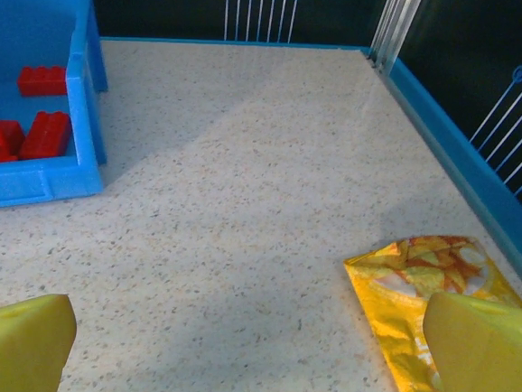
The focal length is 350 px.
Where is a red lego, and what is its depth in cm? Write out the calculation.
Location: (40, 80)
Edges: (41, 67), (42, 95)
Apparent span = sqrt((42 - 41)**2 + (95 - 67)**2) = 28 px
True span ~ 3.4 cm
Distance = focal length * true span / apparent span = 350 * 3.4 / 28 = 42.5 cm
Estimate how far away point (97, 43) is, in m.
0.399
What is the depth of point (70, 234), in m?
0.294
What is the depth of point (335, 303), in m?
0.272
